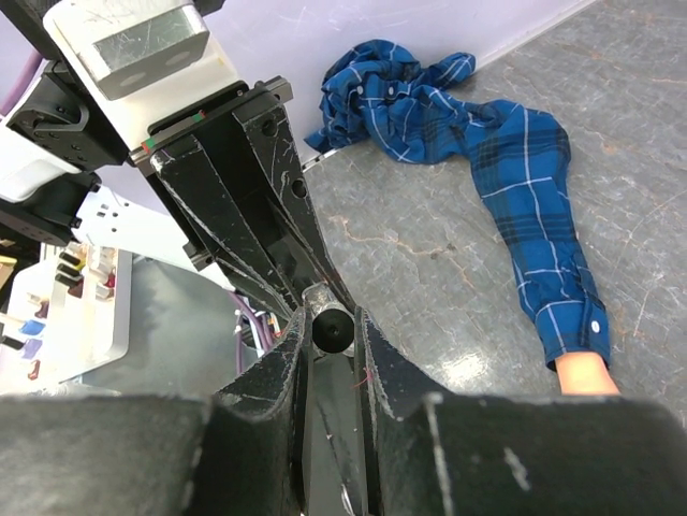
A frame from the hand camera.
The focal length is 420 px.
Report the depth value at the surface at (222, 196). 189 millimetres
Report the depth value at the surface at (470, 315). 538 millimetres
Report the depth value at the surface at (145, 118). 178 millimetres
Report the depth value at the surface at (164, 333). 713 millimetres
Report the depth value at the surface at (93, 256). 776 millimetres
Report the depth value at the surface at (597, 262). 509 millimetres
